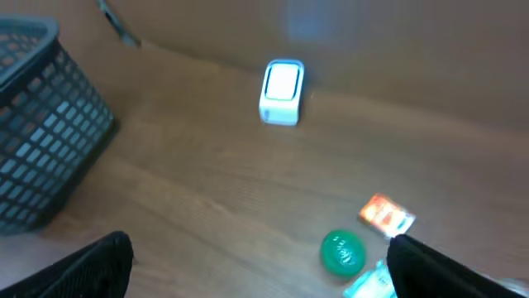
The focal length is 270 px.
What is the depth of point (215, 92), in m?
0.741
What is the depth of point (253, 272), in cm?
48.0
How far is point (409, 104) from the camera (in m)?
0.594
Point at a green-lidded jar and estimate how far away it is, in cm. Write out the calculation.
Pixel: (342, 252)
Edges: (343, 229), (343, 276)
Apparent size = 276 - 229 = 47 px
Physical size ≈ 6.6 cm
Depth = focal length * physical size / apparent size = 270 * 6.6 / 47 = 37.9 cm
